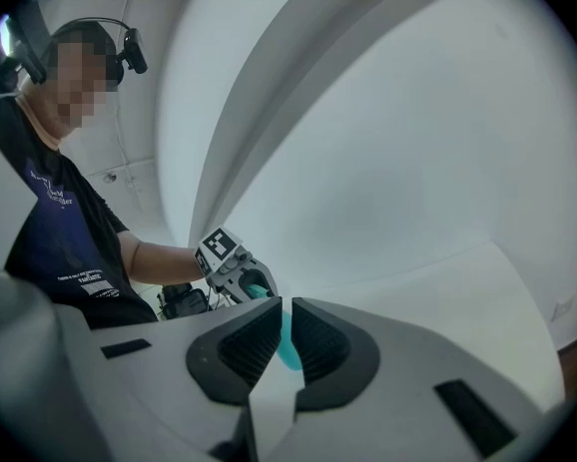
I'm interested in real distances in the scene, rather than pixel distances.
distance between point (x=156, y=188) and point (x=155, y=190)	2.5 inches
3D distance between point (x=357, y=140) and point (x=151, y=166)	112.1 inches
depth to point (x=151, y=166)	68.6 inches
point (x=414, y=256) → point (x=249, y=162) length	26.1 inches
